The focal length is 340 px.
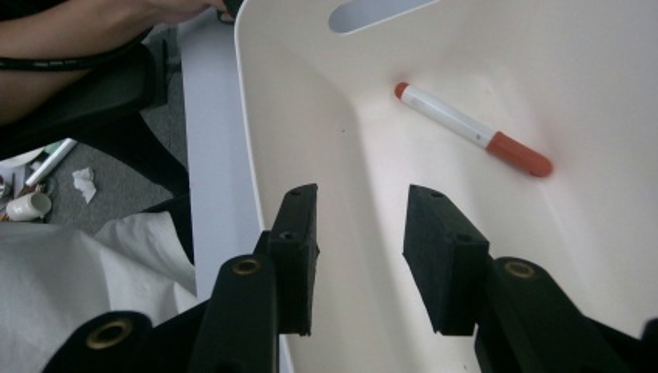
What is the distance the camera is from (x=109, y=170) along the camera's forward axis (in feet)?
4.040

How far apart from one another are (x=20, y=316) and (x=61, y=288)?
34mm

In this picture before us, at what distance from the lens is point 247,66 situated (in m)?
0.175

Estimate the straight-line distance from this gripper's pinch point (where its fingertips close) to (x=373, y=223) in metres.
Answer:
0.160

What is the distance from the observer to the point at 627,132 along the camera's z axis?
193 millimetres

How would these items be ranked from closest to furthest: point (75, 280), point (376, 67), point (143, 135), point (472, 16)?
1. point (472, 16)
2. point (376, 67)
3. point (75, 280)
4. point (143, 135)

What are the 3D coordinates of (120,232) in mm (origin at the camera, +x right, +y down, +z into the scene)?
(-262, 58, 422)

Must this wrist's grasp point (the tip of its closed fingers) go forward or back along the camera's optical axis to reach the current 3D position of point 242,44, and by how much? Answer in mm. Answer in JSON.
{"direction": "forward", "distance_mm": 64}

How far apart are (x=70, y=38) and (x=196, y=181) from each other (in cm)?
18.0

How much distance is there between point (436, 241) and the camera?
8.0 centimetres

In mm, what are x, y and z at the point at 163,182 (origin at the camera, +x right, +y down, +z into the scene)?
(-274, -6, 560)

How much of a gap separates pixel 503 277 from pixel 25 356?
0.409 m

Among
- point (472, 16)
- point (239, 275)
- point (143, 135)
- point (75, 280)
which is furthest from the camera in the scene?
point (143, 135)

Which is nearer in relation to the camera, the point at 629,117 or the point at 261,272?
the point at 261,272

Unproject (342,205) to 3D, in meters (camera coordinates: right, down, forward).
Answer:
(0.010, 0.015, 0.259)

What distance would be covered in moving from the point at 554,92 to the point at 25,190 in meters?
1.647

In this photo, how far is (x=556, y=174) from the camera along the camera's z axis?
245mm

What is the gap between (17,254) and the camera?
311mm

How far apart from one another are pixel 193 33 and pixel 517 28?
1.091ft

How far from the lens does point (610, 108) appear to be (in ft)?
0.654

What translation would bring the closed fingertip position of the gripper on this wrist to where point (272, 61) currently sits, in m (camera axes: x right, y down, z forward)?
(-0.043, -0.083, 0.093)

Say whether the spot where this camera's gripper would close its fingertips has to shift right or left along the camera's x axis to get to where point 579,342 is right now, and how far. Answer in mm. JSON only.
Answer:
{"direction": "right", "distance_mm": 29}

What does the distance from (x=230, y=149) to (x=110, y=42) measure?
0.165 m

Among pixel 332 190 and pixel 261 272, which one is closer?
pixel 261 272

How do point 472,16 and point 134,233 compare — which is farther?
point 134,233

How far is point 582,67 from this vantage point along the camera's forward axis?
0.681 ft

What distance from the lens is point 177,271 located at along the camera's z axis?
15.42 inches
